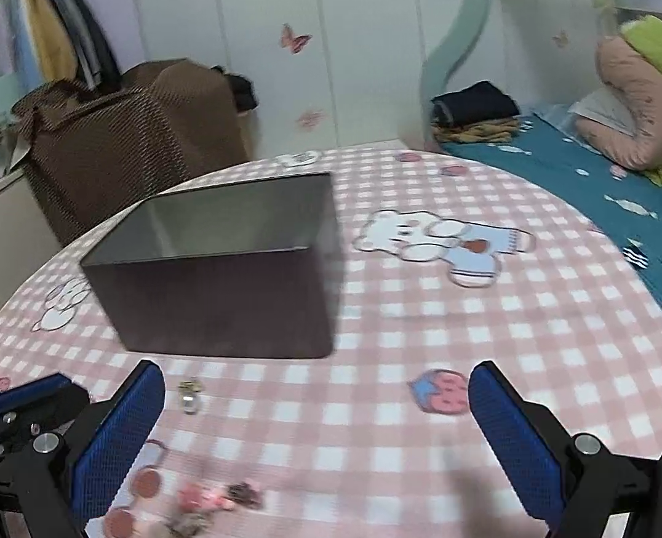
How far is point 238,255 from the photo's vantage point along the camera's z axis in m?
0.167

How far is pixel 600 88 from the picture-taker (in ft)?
3.496

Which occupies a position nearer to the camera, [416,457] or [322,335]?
[416,457]

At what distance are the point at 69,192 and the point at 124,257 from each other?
0.903m

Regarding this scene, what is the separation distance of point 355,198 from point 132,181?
683 mm

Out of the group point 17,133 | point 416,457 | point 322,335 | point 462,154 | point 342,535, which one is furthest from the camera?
point 462,154

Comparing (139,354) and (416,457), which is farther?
(139,354)

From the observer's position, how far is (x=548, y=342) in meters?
0.178

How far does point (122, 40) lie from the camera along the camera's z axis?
45.69 inches

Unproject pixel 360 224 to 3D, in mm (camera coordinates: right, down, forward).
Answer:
(25, -36, 314)

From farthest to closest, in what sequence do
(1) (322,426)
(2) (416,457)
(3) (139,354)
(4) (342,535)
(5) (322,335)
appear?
1. (3) (139,354)
2. (5) (322,335)
3. (1) (322,426)
4. (2) (416,457)
5. (4) (342,535)

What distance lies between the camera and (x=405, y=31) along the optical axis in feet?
4.277

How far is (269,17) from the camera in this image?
1250 mm

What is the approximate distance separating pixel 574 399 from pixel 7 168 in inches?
48.28

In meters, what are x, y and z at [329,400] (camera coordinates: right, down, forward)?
(0.000, 0.063, 0.176)

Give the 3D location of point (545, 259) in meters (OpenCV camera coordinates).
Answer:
(0.150, -0.006, 0.236)

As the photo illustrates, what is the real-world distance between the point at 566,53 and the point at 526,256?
1.745m

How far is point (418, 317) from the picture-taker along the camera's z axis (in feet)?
0.704

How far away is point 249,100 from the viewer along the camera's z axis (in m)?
1.320

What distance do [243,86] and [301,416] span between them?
1361 millimetres

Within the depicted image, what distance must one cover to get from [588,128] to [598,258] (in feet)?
4.293

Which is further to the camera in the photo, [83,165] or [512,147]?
[512,147]

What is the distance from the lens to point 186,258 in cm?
17.1
